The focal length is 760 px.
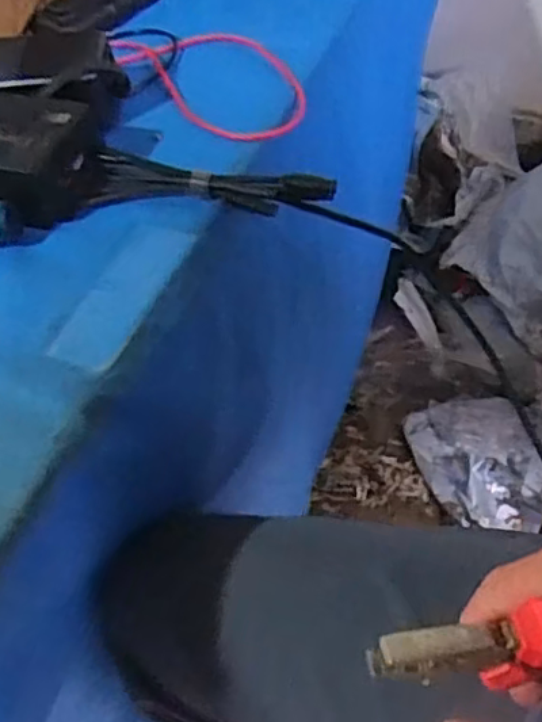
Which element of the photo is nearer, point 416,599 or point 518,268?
point 416,599

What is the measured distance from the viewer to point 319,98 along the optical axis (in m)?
0.86

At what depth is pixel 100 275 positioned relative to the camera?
0.46 m

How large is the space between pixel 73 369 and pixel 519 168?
0.79m

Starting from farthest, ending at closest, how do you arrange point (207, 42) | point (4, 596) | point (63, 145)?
point (207, 42), point (63, 145), point (4, 596)

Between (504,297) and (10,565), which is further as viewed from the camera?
(504,297)

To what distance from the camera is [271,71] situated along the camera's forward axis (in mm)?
579

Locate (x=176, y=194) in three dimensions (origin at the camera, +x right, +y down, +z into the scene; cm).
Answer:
(-6.0, -10.9, 50.1)

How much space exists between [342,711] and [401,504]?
61.0 centimetres

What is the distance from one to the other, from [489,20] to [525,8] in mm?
45

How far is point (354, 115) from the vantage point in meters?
0.90

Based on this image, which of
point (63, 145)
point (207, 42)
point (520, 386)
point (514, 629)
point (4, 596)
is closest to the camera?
point (514, 629)

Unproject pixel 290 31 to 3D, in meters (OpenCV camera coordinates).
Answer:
(0.021, -0.335, 0.774)

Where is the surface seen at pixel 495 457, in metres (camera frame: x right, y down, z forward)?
(0.310, 0.133, 1.022)

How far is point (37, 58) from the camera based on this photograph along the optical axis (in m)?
0.56

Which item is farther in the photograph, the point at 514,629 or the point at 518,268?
the point at 518,268

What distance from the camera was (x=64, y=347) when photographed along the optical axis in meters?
0.44

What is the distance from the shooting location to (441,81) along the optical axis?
1001 millimetres

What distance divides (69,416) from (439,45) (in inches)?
31.69

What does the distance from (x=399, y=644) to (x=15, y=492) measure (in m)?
0.22

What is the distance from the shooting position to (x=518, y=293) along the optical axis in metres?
1.05

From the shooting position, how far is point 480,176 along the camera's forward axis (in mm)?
1014

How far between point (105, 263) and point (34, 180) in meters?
0.07
